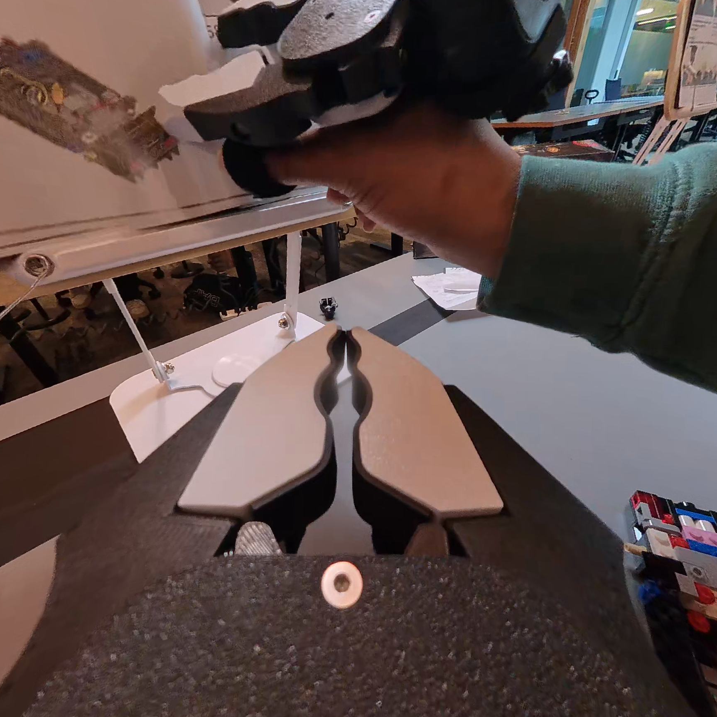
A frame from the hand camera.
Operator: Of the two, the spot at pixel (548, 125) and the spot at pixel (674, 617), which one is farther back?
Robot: The spot at pixel (548, 125)
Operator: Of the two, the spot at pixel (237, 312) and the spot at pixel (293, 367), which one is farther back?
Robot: The spot at pixel (237, 312)
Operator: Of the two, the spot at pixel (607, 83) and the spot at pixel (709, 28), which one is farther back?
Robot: The spot at pixel (607, 83)
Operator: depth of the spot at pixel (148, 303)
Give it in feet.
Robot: 7.0 ft
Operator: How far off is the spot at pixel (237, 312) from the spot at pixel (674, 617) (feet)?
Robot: 5.4 ft
